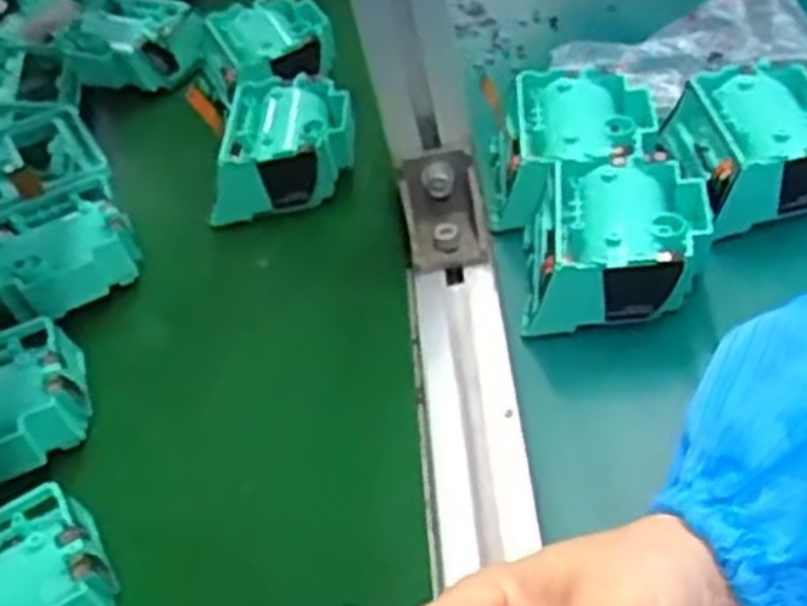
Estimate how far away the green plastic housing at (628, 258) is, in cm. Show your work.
Edges: (524, 240), (711, 240)
Physical span ≈ 8.1 cm
Apparent span = 711 - 524 = 187 px
Focal length ≈ 990 px
Depth = focal length * physical span / apparent span = 990 * 8.1 / 187 = 42.9 cm
